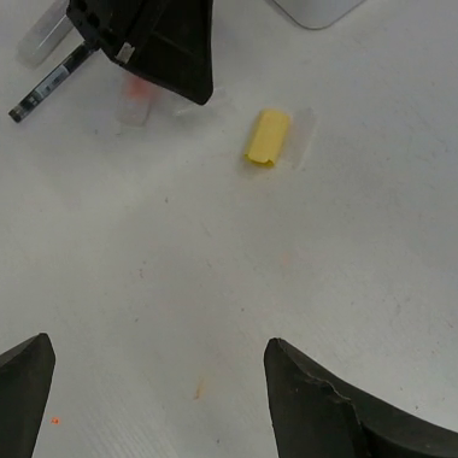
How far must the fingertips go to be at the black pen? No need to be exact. The gap is 12 in.
